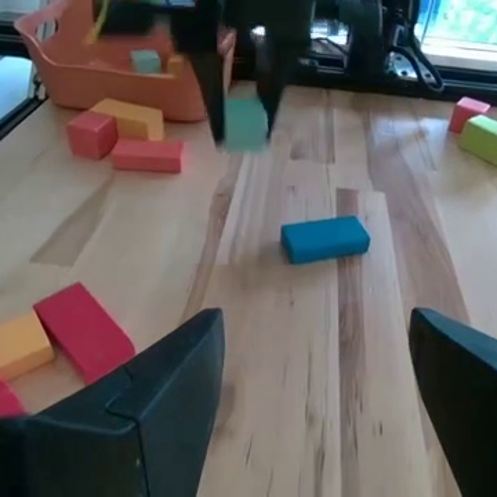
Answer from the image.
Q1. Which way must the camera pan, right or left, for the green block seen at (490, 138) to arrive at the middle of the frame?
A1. right

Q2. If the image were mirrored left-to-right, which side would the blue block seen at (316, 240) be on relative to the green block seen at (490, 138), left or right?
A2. right

